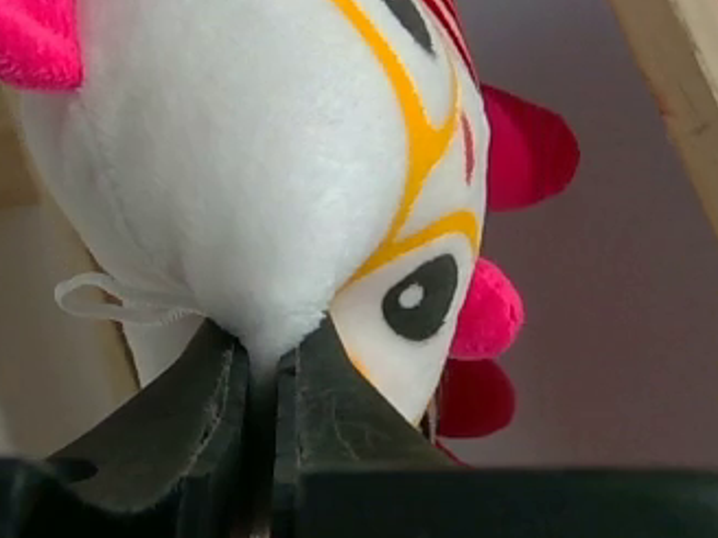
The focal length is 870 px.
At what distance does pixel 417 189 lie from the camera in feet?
0.45

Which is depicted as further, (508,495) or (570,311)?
(570,311)

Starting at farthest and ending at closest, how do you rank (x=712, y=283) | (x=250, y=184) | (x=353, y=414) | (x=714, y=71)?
(x=712, y=283)
(x=714, y=71)
(x=250, y=184)
(x=353, y=414)

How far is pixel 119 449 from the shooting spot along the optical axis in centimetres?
7.9

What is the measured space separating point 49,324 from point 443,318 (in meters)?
0.45

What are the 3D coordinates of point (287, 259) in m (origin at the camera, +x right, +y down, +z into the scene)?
(-0.010, -0.001, 0.116)

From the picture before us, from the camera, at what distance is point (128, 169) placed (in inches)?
4.72

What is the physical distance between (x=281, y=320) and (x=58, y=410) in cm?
46.3

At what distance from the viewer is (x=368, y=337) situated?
0.14 metres

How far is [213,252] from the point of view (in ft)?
0.39

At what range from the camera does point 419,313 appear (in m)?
0.15

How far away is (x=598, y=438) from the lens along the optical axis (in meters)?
0.52

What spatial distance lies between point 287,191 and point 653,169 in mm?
410

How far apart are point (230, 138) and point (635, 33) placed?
14.1 cm

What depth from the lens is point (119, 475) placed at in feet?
0.24

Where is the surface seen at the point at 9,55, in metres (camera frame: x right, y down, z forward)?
(-0.048, -0.029, 0.113)

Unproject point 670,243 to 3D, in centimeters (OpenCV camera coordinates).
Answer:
(17.1, -1.5, 48.7)

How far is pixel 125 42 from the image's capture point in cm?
11.9

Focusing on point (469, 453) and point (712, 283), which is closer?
point (712, 283)

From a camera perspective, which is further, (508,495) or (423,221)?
(423,221)

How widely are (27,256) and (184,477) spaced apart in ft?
1.73

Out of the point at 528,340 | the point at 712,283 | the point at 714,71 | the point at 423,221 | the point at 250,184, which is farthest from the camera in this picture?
the point at 528,340

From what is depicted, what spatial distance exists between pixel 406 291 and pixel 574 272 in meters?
0.39
